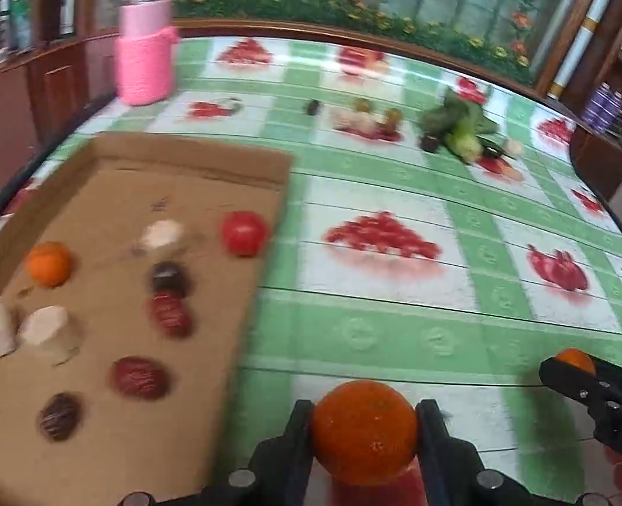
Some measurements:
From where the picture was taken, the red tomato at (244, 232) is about 232 millimeters away.
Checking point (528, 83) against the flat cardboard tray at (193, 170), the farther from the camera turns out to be point (528, 83).
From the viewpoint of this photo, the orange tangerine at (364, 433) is 92 millimeters away.
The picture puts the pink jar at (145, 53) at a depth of 371 millimeters.
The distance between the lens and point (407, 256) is 274 millimeters.
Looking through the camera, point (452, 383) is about 198 millimeters away.
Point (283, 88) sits 504 millimeters from the camera.
